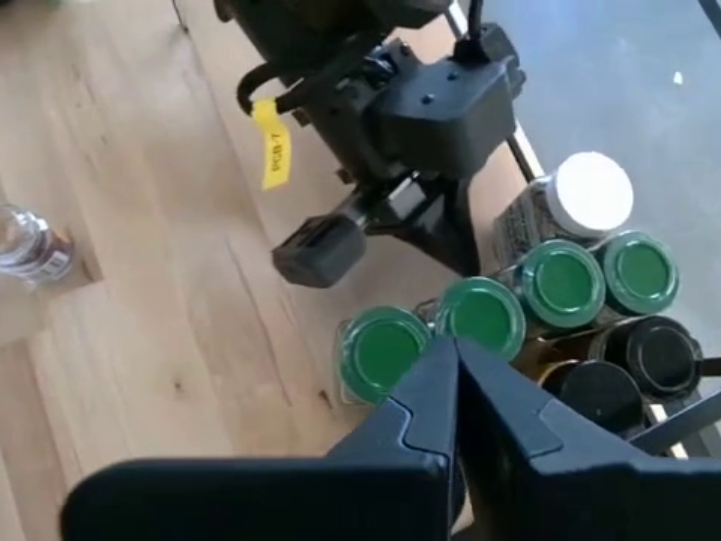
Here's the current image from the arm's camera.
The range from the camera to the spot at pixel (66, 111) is 39.3 cm.
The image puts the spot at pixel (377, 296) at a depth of 33.1 cm.
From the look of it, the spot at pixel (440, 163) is 22.2 cm from the camera.
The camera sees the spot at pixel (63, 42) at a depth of 40.7 cm.
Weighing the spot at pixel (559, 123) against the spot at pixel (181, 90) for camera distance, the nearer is the spot at pixel (181, 90).
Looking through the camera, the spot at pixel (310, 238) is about 23.9 cm away.
